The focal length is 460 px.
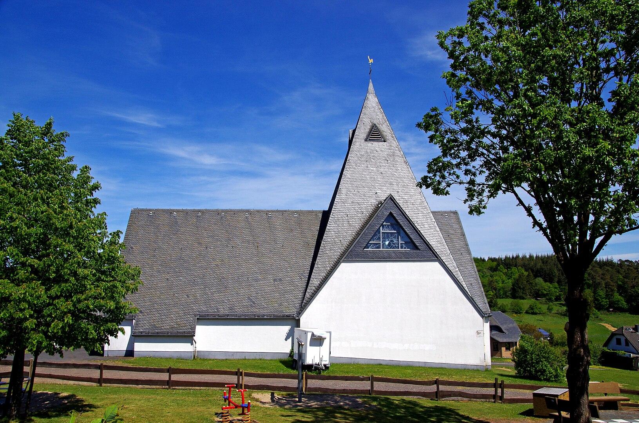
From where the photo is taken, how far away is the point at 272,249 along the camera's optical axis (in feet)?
86.0

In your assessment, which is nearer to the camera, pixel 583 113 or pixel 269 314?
pixel 583 113

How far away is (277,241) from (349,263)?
513 centimetres

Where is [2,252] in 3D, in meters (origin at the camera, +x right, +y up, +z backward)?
(-7.63, -0.98, -11.07)

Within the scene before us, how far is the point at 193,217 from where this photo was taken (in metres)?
27.5

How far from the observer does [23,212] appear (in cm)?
1161

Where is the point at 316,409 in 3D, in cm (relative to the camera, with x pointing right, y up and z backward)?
(-8, -598, -1392)

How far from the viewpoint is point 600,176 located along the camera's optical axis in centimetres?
912

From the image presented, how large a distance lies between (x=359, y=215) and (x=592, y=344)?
42.1 metres

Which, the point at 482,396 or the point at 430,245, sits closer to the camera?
the point at 482,396

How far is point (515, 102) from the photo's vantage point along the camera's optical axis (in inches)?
395

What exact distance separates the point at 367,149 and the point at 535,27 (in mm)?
16486

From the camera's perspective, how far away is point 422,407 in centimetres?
1482

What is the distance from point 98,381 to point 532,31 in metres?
17.0

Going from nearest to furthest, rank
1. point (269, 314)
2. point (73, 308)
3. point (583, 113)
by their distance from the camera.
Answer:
1. point (583, 113)
2. point (73, 308)
3. point (269, 314)

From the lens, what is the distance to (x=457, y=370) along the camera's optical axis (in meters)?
22.1

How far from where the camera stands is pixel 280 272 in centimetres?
2511

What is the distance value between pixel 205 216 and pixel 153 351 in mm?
8527

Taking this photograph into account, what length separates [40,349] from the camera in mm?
11570

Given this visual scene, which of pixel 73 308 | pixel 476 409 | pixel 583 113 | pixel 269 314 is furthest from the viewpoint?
pixel 269 314

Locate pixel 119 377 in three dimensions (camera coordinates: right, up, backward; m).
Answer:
(-7.46, -6.21, -17.17)

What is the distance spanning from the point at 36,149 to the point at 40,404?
7.39m

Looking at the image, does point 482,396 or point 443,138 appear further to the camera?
point 482,396
